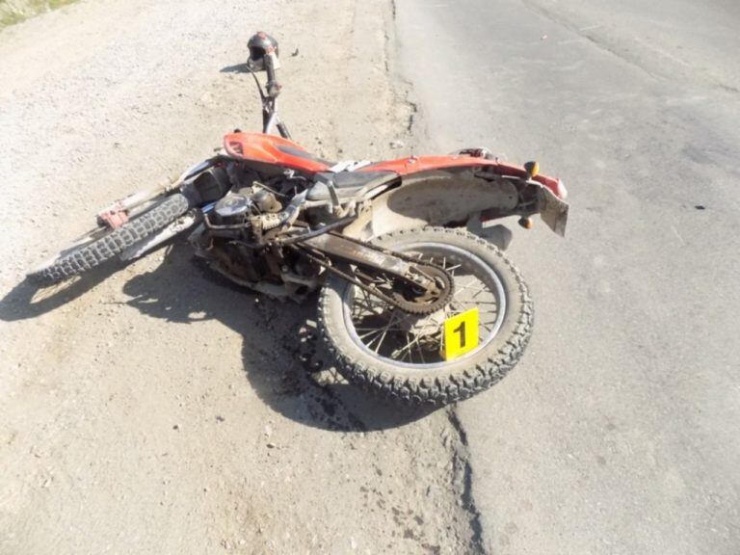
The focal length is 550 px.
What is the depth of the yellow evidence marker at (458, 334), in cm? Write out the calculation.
Edges: (476, 308), (444, 359)
Physical size parallel to the image plane ≈ 33.3 cm
Apparent size = sqrt((476 - 444)^2 + (359 - 308)^2) = 60 px
Depth = focal length * physical size / apparent size = 550 * 33.3 / 60 = 305.2 cm
